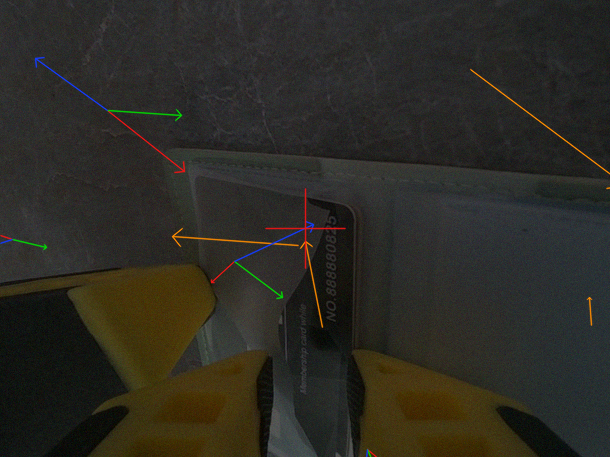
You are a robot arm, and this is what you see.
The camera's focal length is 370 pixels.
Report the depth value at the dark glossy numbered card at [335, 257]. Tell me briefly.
It's about 8.8 centimeters away.

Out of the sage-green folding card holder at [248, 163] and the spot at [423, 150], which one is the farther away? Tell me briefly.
Farther: the sage-green folding card holder at [248, 163]

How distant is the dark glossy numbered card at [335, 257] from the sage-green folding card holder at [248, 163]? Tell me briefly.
Close to 3.6 centimeters.

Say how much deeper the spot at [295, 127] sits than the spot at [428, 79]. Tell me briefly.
The gap is 2.0 centimeters.

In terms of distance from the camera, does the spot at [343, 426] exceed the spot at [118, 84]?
No.

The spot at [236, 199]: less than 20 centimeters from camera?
Yes.

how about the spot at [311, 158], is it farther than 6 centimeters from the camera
Yes.

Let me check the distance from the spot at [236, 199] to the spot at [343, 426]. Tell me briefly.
They're about 7.1 centimeters apart.

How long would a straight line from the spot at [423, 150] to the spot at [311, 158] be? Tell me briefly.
I get 2.7 centimeters.

